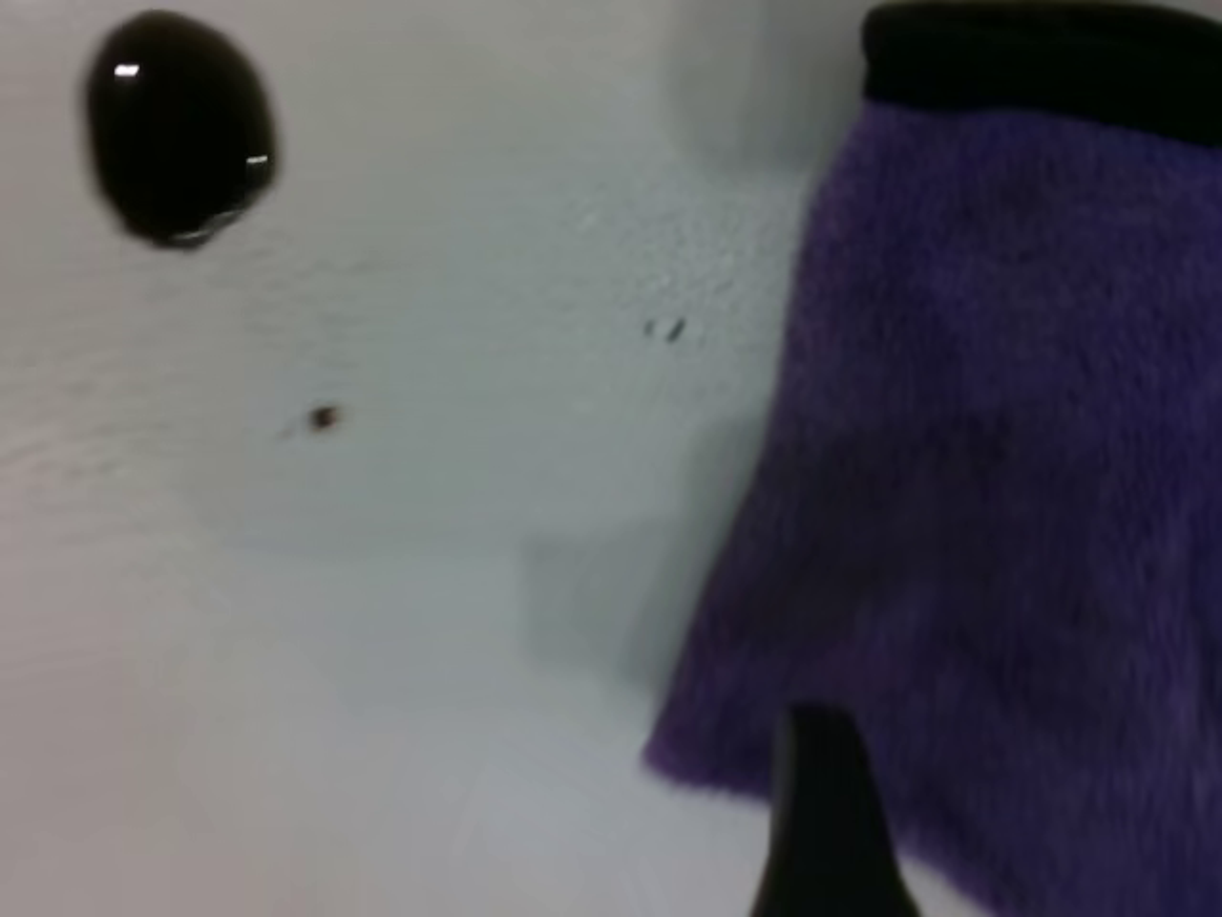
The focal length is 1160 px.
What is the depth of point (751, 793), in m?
0.18
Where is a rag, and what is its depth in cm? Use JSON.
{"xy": [993, 478], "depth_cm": 17.0}
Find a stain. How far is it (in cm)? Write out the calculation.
Pixel: (182, 123)
Edges: (108, 36), (240, 216)
Size in pixels = √((240 - 108)² + (216 - 36)²) = 223 px
True size ≈ 3.2 cm
Distance = focal length × true size / size in pixels = 1160 × 3.2 / 223 = 16.6 cm
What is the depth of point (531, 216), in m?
0.17
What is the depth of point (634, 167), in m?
0.17
